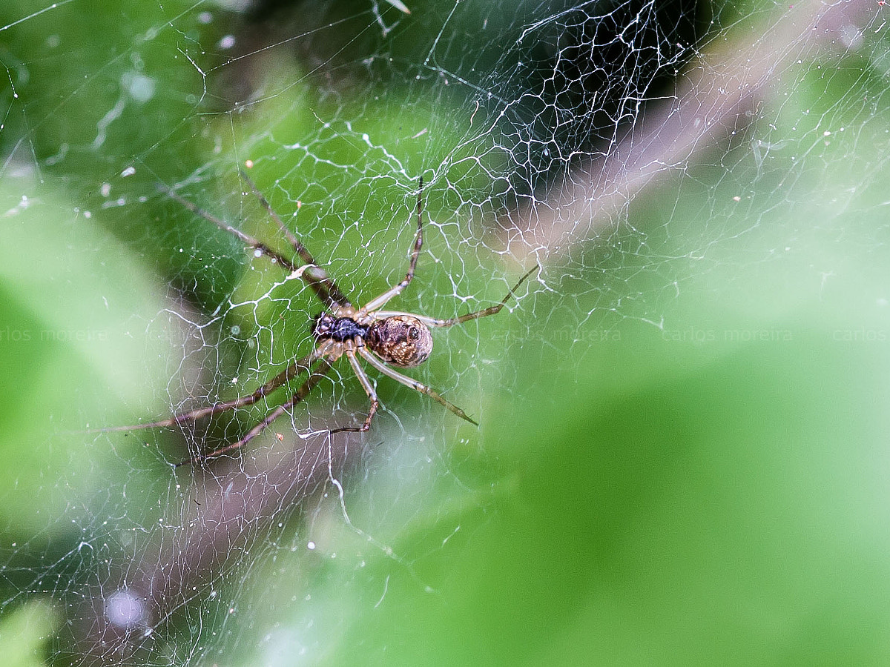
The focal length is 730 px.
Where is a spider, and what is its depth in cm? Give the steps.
Location: (334, 333)
Endpoints: (107, 430), (538, 266)
Size in pixels = sqrt((538 - 107)**2 + (430 - 266)**2) = 461 px
Physical size ~ 2.1 cm
Depth = focal length * physical size / size in pixels = 730 * 2.1 / 461 = 3.3 cm
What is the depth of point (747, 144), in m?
0.034
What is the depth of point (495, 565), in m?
0.032
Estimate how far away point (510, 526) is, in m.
0.032
